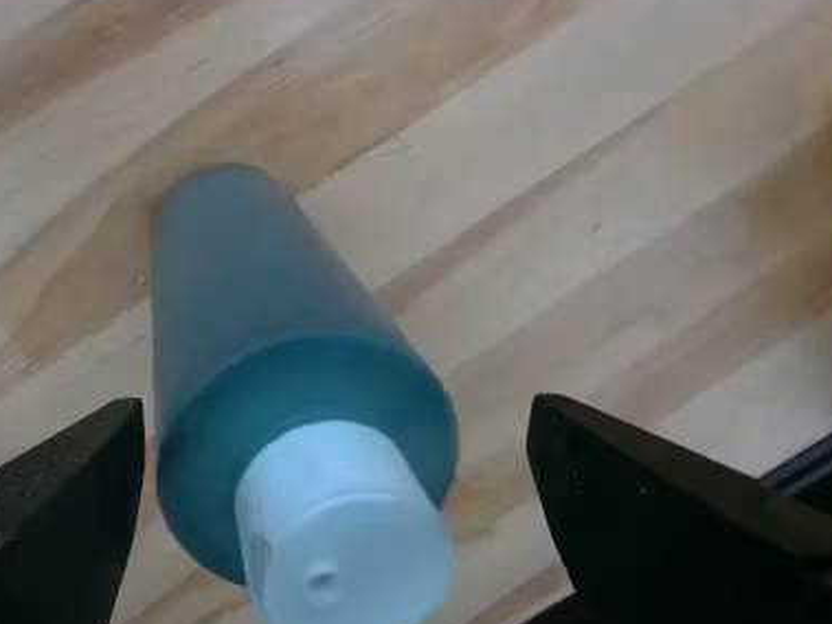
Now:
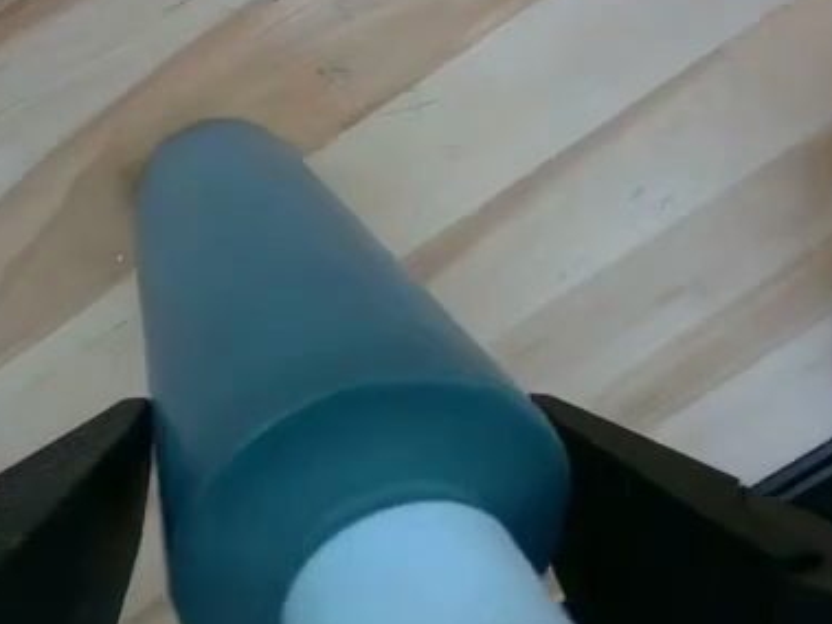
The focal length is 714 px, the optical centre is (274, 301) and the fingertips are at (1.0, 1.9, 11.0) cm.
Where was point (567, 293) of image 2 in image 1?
[536, 317]
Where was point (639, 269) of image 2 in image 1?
[600, 296]
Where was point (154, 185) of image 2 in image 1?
[168, 217]
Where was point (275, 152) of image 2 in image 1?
[270, 190]
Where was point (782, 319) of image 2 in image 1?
[733, 346]
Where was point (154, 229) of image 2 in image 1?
[171, 251]
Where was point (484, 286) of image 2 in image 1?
[461, 309]
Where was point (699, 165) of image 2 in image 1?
[647, 205]
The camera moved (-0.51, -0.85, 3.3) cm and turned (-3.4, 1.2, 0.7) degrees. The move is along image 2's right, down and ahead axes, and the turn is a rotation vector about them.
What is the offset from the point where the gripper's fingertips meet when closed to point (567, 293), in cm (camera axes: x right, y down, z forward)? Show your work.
Match in image 1: (536, 317)
Lens distortion: small
With the camera's turn undone = (536, 317) rotated by (3.4, -1.2, -0.7) degrees = (519, 272)
Parallax in x = 519 - 567 = -48 px
Pixels from centre = 519 - 274 = 245 px
Depth = (focal length × move right - pixels from centre × move ahead) / parallax = (714 × (-0.51) - 245 × 3.3) / (-48) = (-364.14 - 808.5) / (-48) = -1172.64 / (-48) = 24.4 cm
Right of the camera = (x - centre x) × depth / focal length = (567 - 274) × 24.4 / 714 = 10.0 cm
Down from the camera = (y - centre y) × depth / focal length = (293 - 301) × 24.4 / 714 = -0.3 cm
Offset = (right, down, depth) - fingertips = (10.0, -0.3, 24.4) - (1.0, 1.9, 11.0) = (9.0, -2.2, 13.4) cm
Would the fingertips close on that exact spot? no
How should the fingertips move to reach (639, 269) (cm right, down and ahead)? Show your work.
Match in image 1: (600, 296)
Lens distortion: small
With the camera's turn undone = (600, 296) rotated by (3.4, -1.2, -0.7) degrees = (582, 250)
Parallax in x = 582 - 639 = -57 px
Pixels from centre = 582 - 274 = 308 px
Depth = (focal length × move right - pixels from centre × move ahead) / parallax = (714 × (-0.51) - 308 × 3.3) / (-57) = (-364.14 - 1016.4) / (-57) = -1380.54 / (-57) = 24.2 cm
Right of the camera = (x - centre x) × depth / focal length = (639 - 274) × 24.2 / 714 = 12.4 cm
Down from the camera = (y - centre y) × depth / focal length = (269 - 301) × 24.2 / 714 = -1.1 cm
Offset = (right, down, depth) - fingertips = (12.4, -1.1, 24.2) - (1.0, 1.9, 11.0) = (11.4, -3.0, 13.2) cm
Would the fingertips close on that exact spot? no
